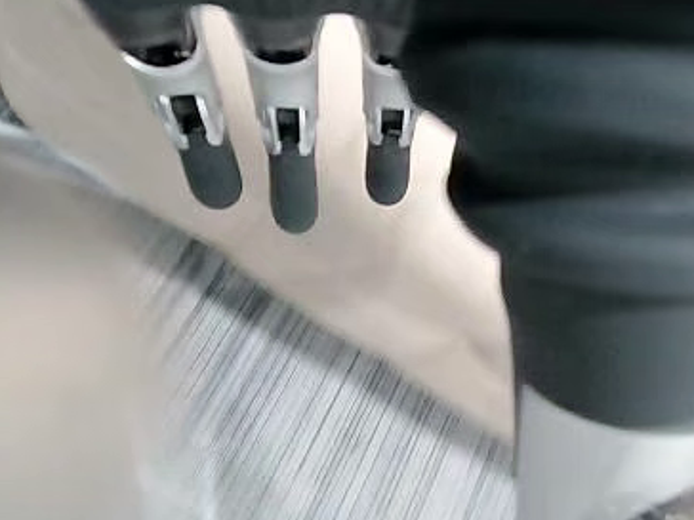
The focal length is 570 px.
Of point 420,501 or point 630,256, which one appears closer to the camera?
point 630,256

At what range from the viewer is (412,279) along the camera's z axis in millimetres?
348

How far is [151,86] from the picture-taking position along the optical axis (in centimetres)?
14.4

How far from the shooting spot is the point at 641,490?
73mm

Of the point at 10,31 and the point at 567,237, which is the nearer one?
the point at 567,237

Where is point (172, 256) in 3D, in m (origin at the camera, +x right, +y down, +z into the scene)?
(-0.173, -0.002, 0.600)

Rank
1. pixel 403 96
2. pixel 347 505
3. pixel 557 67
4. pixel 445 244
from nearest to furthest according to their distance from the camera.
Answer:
pixel 557 67 → pixel 403 96 → pixel 445 244 → pixel 347 505

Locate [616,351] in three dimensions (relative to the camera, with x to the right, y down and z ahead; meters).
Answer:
(0.030, 0.010, 0.062)

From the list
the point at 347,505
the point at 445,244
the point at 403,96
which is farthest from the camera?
the point at 347,505

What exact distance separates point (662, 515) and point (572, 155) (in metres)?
0.055

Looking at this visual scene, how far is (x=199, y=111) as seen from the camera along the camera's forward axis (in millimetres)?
151

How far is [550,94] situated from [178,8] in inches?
2.56

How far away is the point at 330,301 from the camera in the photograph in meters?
0.438

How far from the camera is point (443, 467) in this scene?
25.58 inches

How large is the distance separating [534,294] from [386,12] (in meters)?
0.038

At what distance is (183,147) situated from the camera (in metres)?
0.163

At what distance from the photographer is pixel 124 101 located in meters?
0.349

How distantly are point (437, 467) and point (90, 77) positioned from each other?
520 millimetres

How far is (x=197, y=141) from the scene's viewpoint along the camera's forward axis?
0.160 m

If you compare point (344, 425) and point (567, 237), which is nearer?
point (567, 237)

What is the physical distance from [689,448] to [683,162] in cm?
4.0

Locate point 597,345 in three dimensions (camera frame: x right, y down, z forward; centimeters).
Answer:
(2.9, 1.0, 6.3)

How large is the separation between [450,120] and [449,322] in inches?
12.65
